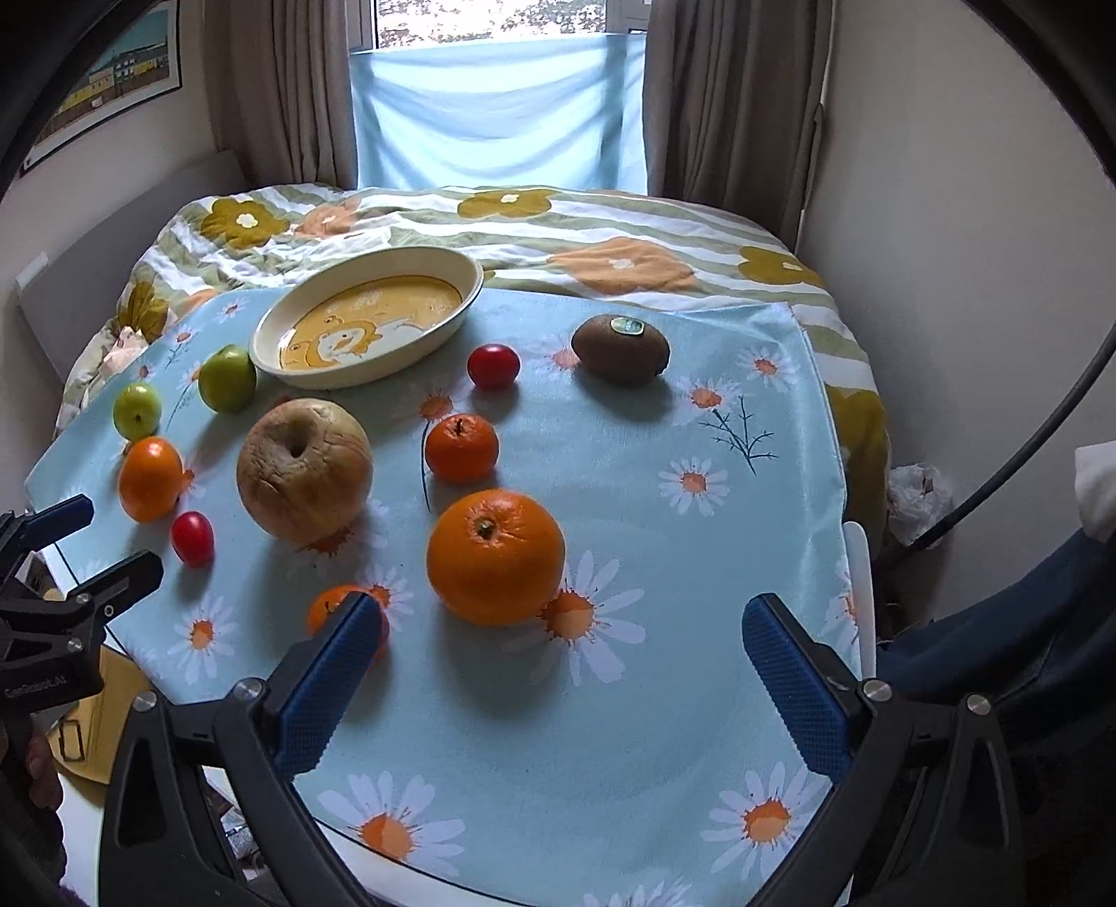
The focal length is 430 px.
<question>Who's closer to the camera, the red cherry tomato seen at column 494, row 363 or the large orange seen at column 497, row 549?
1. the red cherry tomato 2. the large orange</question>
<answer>2.</answer>
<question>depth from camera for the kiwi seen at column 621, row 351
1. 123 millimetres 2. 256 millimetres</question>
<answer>2.</answer>
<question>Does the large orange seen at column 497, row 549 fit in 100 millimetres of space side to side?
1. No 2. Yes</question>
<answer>2.</answer>
